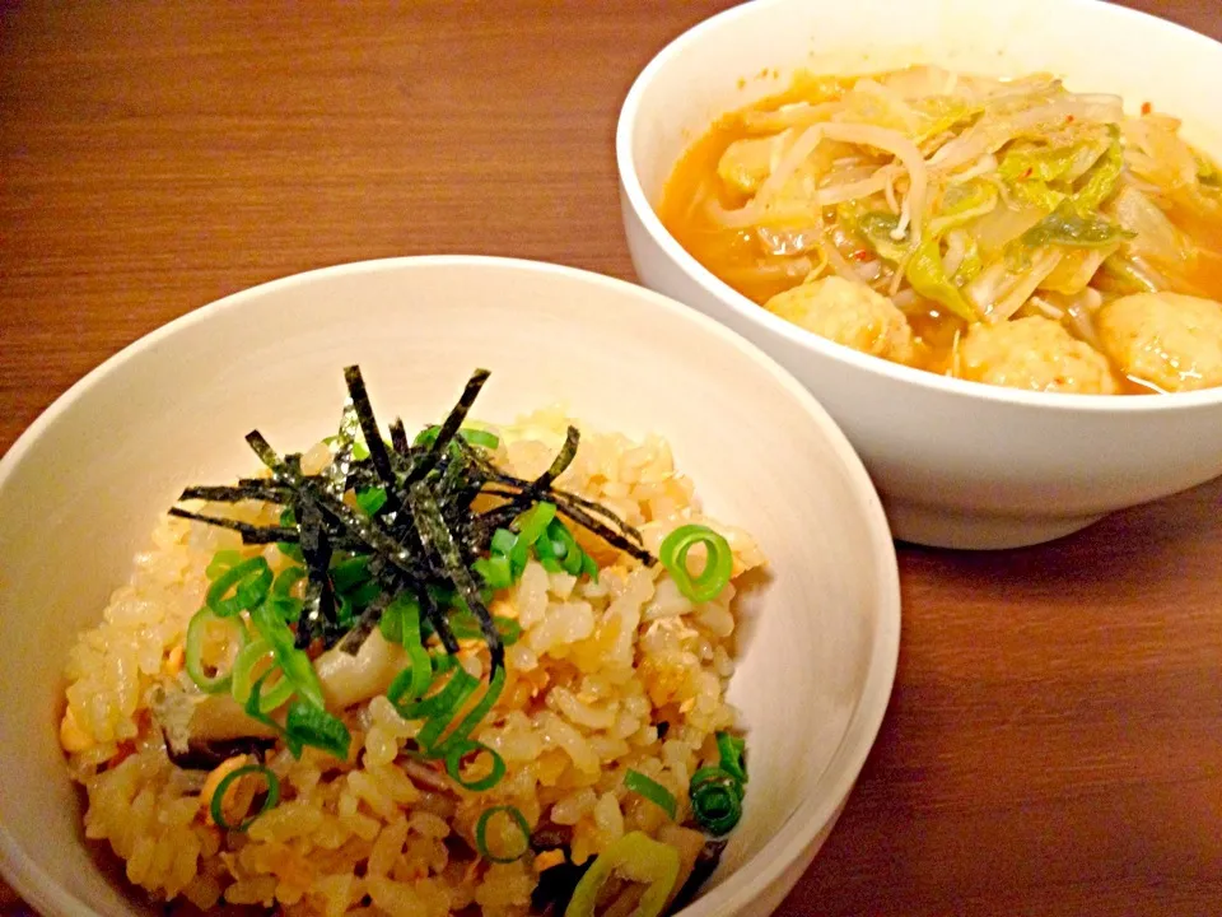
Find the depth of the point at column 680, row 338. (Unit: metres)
Around 0.232 metres.
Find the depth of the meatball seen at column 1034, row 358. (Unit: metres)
Around 0.231 metres.
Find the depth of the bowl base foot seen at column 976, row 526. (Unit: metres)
Around 0.247 metres.
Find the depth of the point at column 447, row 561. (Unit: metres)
Around 0.205 metres.
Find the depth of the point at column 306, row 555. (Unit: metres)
Around 0.204 metres.
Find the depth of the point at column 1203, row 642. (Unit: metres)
Around 0.246 metres.
